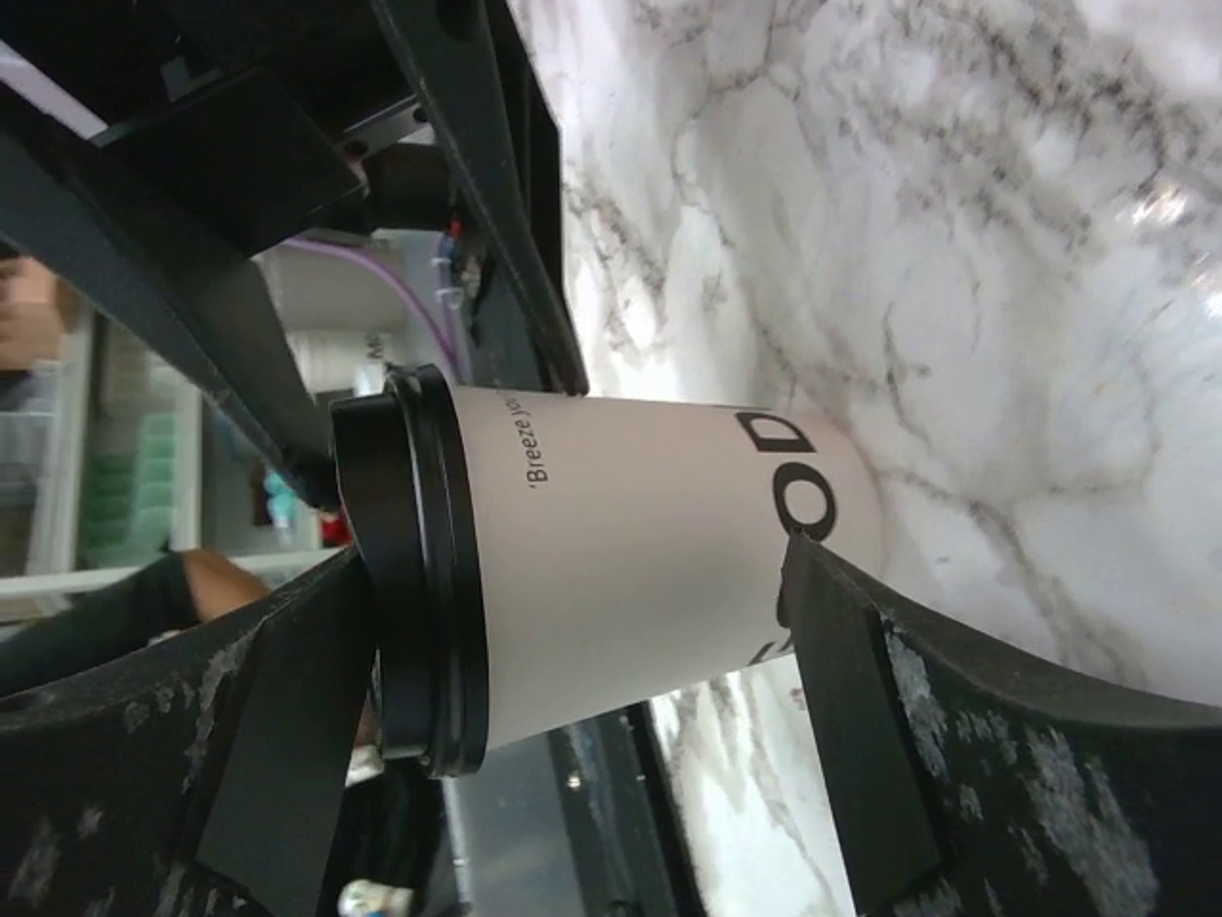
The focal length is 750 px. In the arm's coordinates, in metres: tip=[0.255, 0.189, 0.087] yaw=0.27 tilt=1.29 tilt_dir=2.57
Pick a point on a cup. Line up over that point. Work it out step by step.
Cup: at (575, 554)
Where the gripper would land: (623, 557)
Error right in the image ≈ 0.004 m
Error up in the image ≈ 0.003 m
Image right, in the arm's axes = (cos(yaw), sin(yaw)) = (cos(0.27), sin(0.27)) = (0.964, 0.267)
Image up, in the arm's axes = (-sin(yaw), cos(yaw)) = (-0.267, 0.964)
Move = error right × image right + error up × image up = 0.004 × (0.964, 0.267) + 0.003 × (-0.267, 0.964) = (0.003, 0.004) m
Goal = tip + move = (0.255, 0.189) + (0.003, 0.004) = (0.258, 0.193) m
Distance to move = √(0.003² + 0.004²) = 0.005 m
Lined up already (within 0.02 m)? 0.005 < 0.02, so yes
